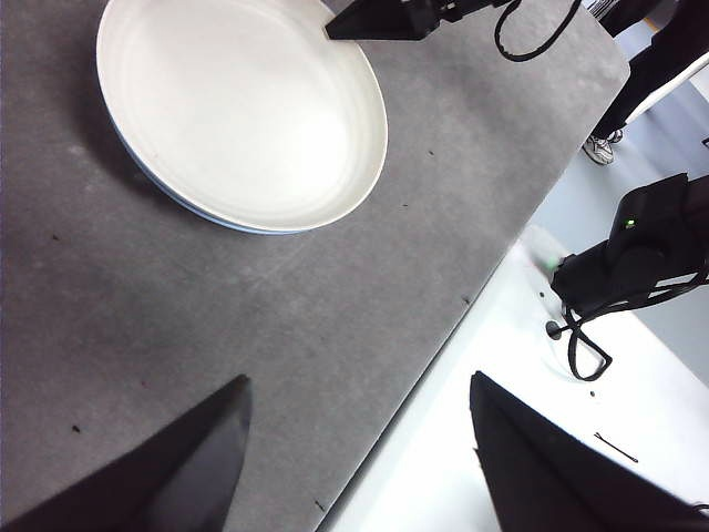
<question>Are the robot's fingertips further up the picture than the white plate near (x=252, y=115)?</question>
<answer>no</answer>
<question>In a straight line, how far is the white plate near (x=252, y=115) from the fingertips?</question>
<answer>352 millimetres</answer>
